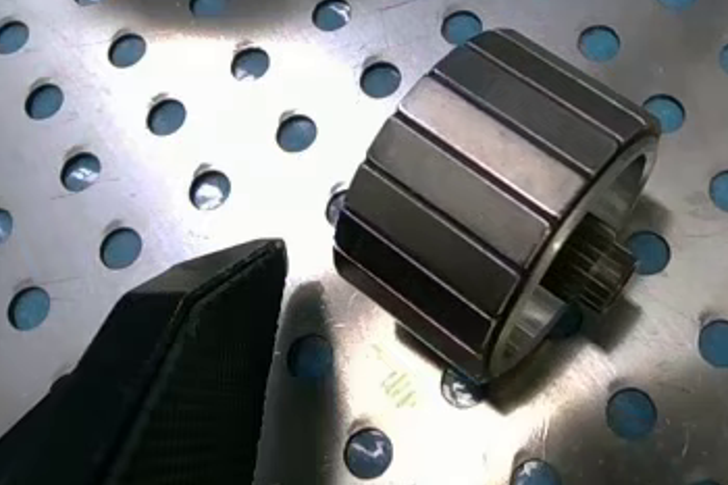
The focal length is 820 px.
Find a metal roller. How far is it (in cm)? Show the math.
Position in the image: (489, 202)
Edge pixels: (417, 336), (588, 78)
Size in the image = √((588 - 417)² + (336 - 78)²) = 310 px
Real size ≈ 3.4 cm
Depth = focal length × real size / size in the image = 820 × 3.4 / 310 = 9.0 cm
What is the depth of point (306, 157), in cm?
11.7
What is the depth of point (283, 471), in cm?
10.1
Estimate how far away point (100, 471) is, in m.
0.059
